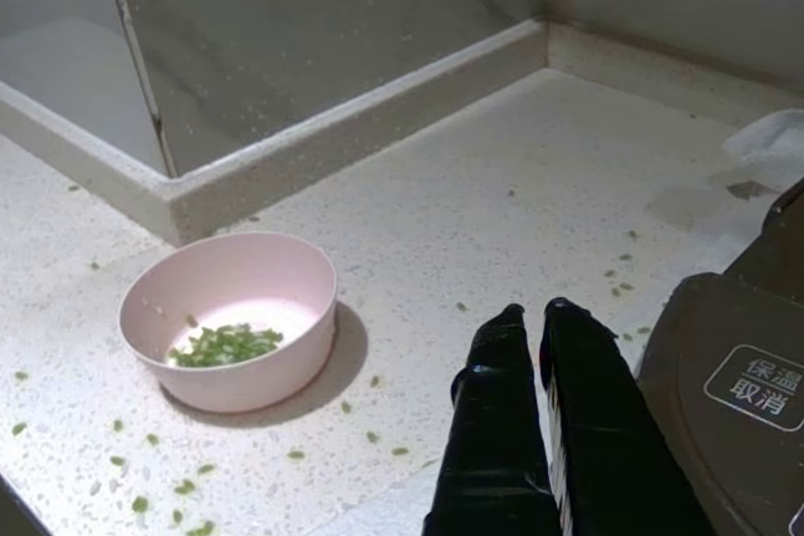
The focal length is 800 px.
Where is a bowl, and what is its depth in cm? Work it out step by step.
Pixel: (245, 277)
Edges: (119, 322), (334, 322)
Apparent size = 334 - 119 = 215 px
True size ~ 12.1 cm
Distance from the camera = focal length * true size / apparent size = 800 * 12.1 / 215 = 45.0 cm
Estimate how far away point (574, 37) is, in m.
0.731
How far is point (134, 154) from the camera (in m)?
0.547
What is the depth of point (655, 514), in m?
0.087
